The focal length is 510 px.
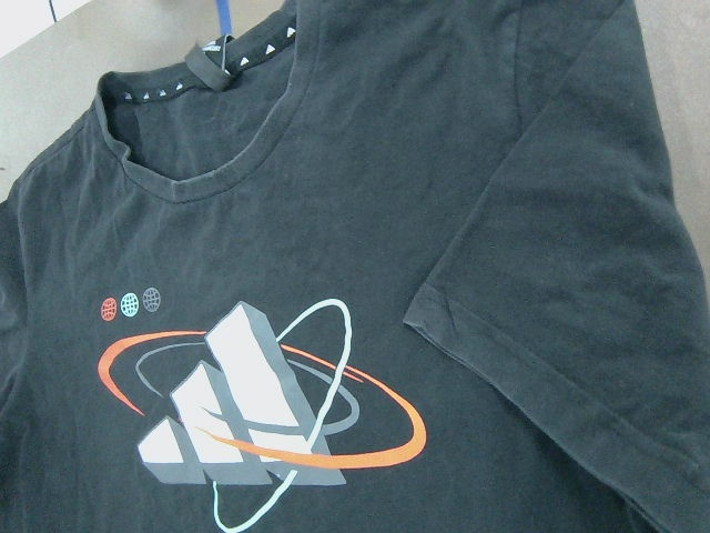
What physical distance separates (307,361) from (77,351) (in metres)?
0.210

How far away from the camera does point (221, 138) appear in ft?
1.164

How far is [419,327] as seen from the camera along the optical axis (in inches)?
10.83

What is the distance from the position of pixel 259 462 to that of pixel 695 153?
288 mm

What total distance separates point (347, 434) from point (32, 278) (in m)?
0.315

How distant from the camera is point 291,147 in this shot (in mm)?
325

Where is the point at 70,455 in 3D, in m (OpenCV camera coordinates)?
(-0.219, 0.147, 0.393)

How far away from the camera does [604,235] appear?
0.233 meters

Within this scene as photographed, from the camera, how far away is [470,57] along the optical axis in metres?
0.278

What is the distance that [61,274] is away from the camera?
41.7 cm

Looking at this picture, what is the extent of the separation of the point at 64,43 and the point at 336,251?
33.5cm

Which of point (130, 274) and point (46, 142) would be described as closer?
point (130, 274)

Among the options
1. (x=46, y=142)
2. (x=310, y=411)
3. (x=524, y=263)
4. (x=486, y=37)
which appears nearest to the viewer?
(x=524, y=263)

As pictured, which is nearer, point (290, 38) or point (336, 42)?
point (336, 42)

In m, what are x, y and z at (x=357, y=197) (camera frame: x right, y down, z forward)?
(0.001, -0.040, 0.302)

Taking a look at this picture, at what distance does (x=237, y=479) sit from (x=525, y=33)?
30.9cm

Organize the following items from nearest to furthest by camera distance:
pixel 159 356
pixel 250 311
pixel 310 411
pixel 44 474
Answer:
pixel 310 411
pixel 250 311
pixel 159 356
pixel 44 474

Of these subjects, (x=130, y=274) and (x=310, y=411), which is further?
(x=130, y=274)

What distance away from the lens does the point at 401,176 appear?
0.292 m

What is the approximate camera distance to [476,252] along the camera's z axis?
263 millimetres

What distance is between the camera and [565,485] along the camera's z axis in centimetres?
24.0

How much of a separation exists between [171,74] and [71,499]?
327 mm

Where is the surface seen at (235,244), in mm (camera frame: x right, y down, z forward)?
(-80, -13, 339)
